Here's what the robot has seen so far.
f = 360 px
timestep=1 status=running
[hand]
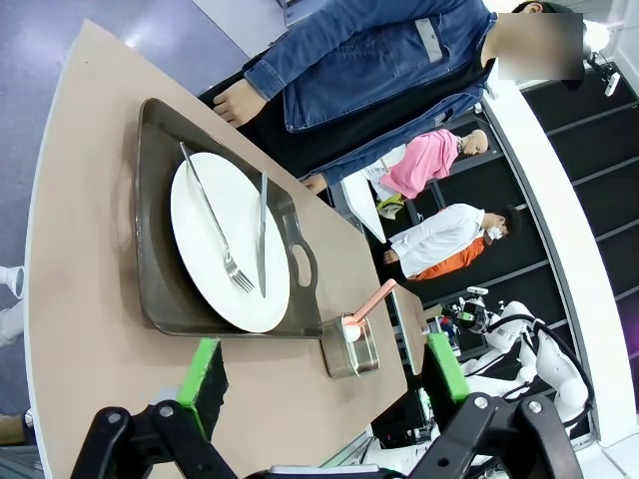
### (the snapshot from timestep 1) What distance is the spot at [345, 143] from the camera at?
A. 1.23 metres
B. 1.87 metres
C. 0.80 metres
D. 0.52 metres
C.

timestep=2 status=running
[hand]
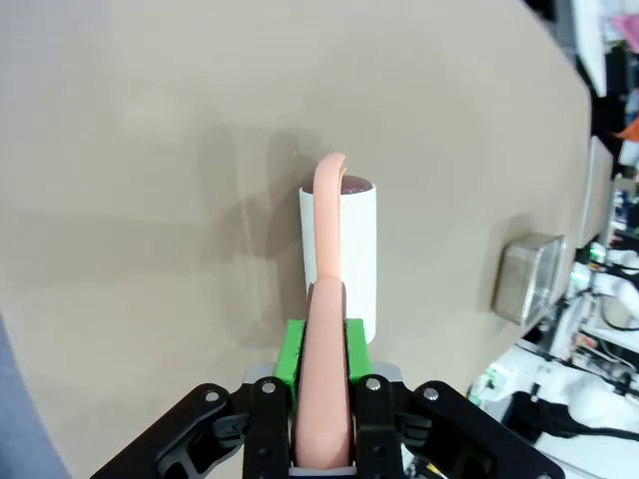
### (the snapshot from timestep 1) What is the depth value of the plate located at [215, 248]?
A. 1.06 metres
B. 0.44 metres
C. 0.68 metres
B.

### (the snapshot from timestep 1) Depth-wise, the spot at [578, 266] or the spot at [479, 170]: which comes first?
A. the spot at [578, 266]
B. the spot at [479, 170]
A.

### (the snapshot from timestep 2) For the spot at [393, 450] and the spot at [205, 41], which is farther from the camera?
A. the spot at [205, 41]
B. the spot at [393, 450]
A.

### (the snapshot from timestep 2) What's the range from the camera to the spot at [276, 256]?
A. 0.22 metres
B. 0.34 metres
A.

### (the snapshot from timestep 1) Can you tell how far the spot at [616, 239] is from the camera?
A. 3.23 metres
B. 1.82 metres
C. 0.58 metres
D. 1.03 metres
A.

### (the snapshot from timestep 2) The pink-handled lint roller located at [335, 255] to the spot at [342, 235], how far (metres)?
0.02 metres

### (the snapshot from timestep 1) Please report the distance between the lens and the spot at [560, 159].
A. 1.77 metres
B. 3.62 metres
B.

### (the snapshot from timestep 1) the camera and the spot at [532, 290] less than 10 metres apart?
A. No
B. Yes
B.

